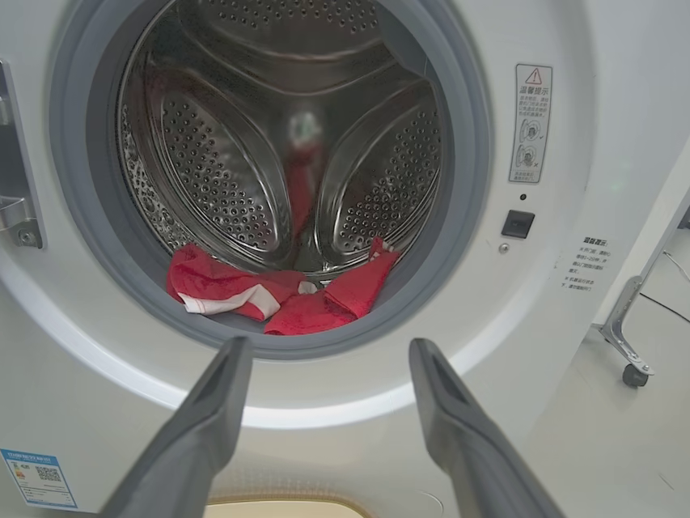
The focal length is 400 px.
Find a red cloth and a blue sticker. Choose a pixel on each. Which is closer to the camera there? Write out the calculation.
Red cloth: at (213, 288), depth ≈ 36.2 cm
Blue sticker: at (36, 472), depth ≈ 44.3 cm
Compare the depths: 36.2 < 44.3
Closer: red cloth
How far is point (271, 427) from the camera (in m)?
0.41
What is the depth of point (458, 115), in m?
0.27
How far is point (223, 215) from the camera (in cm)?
66.4
